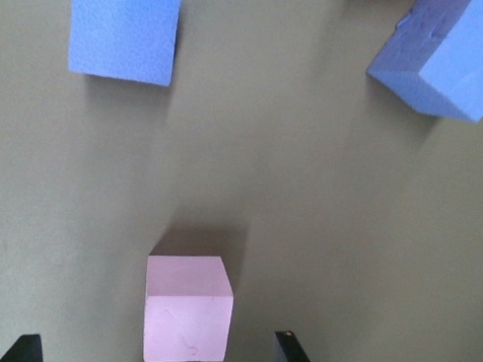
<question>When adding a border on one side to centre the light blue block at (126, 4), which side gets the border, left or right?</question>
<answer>Left.</answer>
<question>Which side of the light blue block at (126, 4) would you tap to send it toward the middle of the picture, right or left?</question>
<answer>Left.</answer>
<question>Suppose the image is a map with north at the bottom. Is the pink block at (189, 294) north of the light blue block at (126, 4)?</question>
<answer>Yes.</answer>
